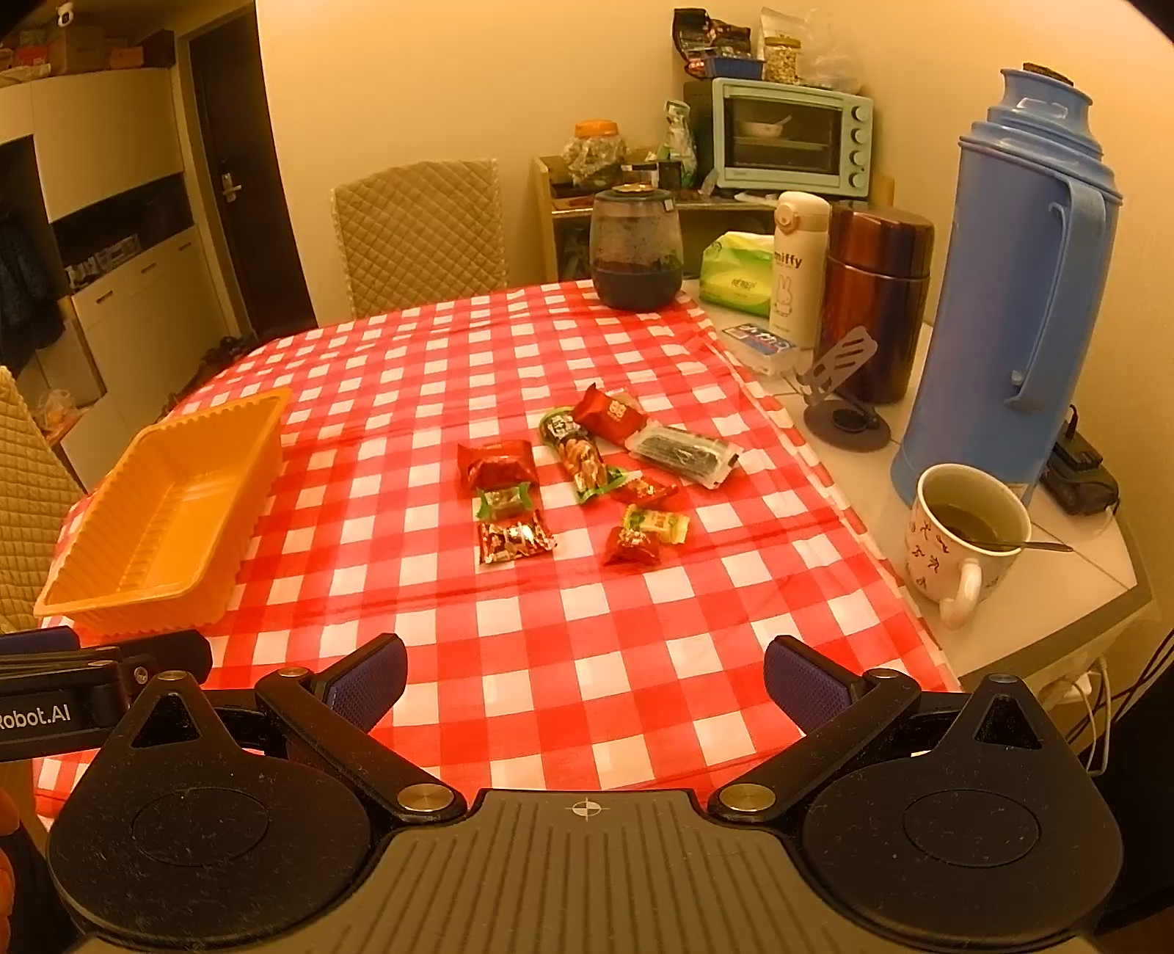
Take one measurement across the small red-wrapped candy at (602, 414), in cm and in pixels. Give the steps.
Real size ≈ 5.5 cm
Edge pixels: (579, 401), (635, 433)
Apparent size = √((635 - 579)² + (433 - 401)²) = 64 px
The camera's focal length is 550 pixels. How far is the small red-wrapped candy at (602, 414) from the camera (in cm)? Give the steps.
Distance from the camera = focal length × real size / apparent size = 550 × 5.5 / 64 = 47.3 cm
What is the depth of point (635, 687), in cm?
30.1
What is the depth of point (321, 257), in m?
1.40
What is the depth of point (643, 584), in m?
0.35
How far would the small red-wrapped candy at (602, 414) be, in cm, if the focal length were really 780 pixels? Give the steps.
Distance from the camera = focal length × real size / apparent size = 780 × 5.5 / 64 = 67.0 cm
